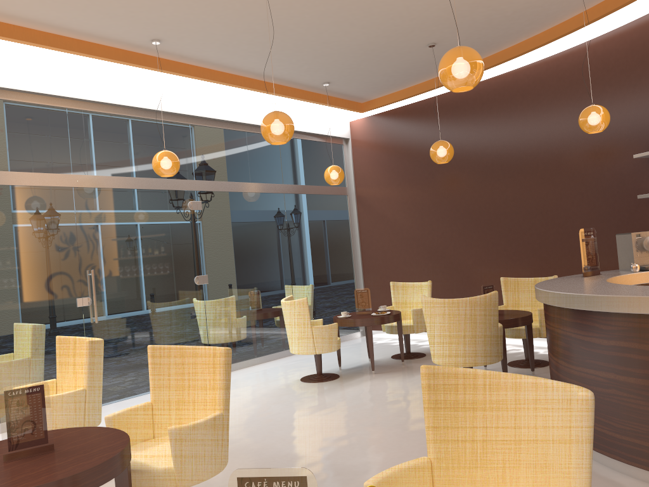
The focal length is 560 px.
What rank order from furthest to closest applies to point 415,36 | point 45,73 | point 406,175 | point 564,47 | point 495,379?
1. point 406,175
2. point 564,47
3. point 415,36
4. point 45,73
5. point 495,379

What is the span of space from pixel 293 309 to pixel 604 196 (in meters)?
3.98

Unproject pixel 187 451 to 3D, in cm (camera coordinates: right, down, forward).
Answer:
(-70, 107, 290)

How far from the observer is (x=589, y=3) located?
245 inches

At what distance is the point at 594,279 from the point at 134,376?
5.11 m

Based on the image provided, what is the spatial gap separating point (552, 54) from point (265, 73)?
3.85 meters

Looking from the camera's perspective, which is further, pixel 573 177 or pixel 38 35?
pixel 573 177

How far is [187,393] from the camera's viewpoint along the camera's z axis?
3.50 metres

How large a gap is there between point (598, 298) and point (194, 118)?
5810mm

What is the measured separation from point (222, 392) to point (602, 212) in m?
5.56

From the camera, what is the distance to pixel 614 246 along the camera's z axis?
22.1 ft

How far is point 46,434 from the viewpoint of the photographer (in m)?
2.64

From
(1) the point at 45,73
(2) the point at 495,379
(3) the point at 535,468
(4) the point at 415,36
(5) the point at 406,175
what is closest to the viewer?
(3) the point at 535,468

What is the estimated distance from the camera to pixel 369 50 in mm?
7074

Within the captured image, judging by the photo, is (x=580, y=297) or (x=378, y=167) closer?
(x=580, y=297)

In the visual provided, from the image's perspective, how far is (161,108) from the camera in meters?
7.17

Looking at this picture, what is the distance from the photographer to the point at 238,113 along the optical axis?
26.6 ft

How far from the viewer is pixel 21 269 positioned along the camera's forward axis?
19.3ft

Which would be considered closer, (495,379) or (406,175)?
(495,379)

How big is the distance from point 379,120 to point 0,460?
7.98 meters

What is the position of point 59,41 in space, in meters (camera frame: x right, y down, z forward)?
(-2.75, -2.09, 5.82)

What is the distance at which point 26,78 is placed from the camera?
5.98m

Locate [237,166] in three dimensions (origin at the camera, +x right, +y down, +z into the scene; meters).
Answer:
(-1.25, -1.11, 8.13)
